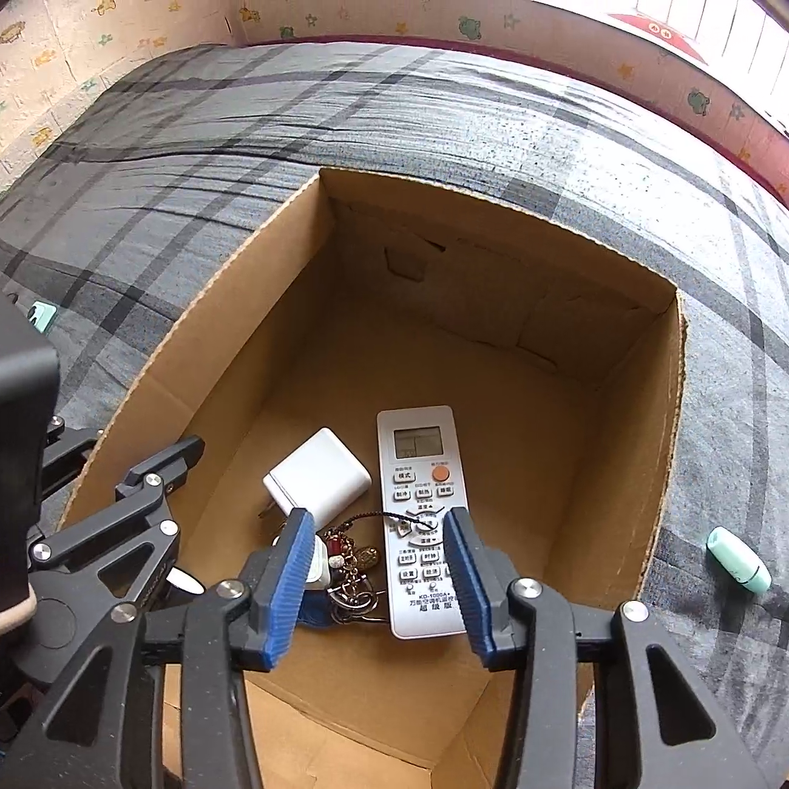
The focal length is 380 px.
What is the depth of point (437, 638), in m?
0.19
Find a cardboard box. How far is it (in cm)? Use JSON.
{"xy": [663, 437], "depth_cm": 12.1}
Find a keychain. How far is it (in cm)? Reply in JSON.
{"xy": [351, 561], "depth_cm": 20.0}
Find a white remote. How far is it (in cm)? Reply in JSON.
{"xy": [423, 516], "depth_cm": 19.7}
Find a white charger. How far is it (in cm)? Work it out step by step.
Pixel: (318, 477)
Edge pixels: (283, 511), (351, 452)
Size in pixels = sqrt((351 - 283)^2 + (511 - 452)^2) = 90 px
True size: about 5.0 cm
Distance = focal length * true size / size in pixels = 380 * 5.0 / 90 = 21.1 cm
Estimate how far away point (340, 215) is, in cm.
20.9
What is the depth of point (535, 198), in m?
0.31
